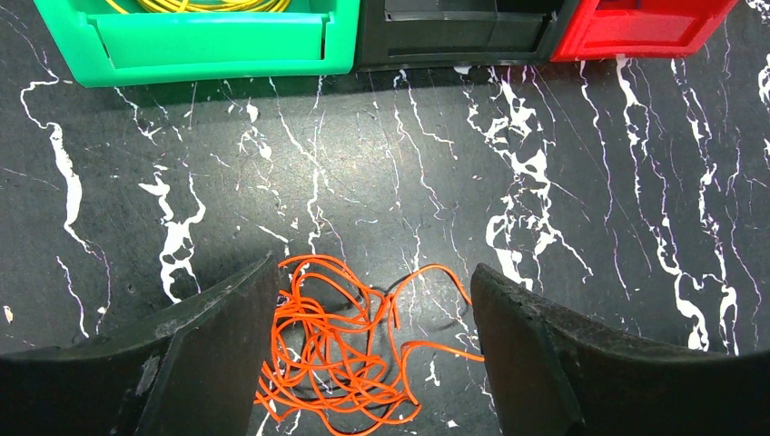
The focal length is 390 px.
(1) To get rid of the part of the red bin at (632, 27) with a single half-width crop, which side should I cut away, left or right?
Solution: right
(2) Turn this picture through a full turn: is the green bin at (143, 47) then on the right or left of it?
Solution: left
